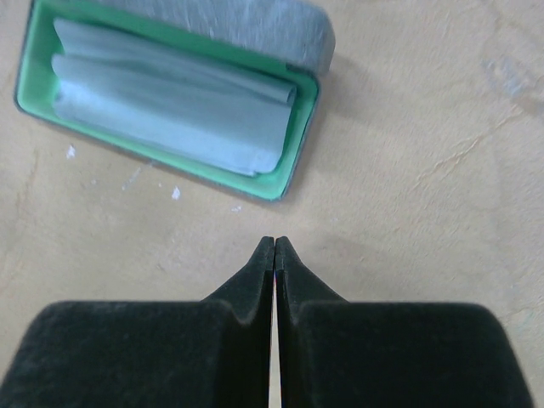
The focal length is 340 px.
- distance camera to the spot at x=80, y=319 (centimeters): 3.4
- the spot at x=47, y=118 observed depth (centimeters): 18.8
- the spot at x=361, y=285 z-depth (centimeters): 18.7
